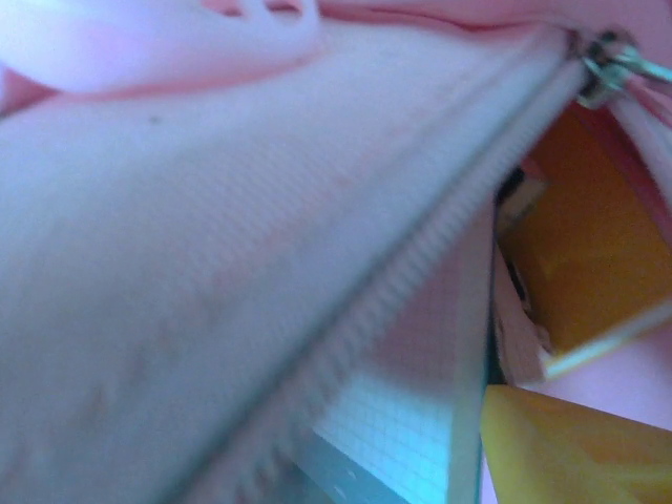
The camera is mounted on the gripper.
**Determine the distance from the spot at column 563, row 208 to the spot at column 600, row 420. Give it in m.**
0.057 m

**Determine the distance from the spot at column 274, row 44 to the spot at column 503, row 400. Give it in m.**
0.096 m

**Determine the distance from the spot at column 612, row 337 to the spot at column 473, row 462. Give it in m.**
0.044 m

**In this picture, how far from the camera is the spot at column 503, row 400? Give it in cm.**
8.0 cm

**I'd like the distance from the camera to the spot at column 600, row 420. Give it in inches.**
2.8 in

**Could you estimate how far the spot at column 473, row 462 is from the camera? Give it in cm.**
9.3 cm

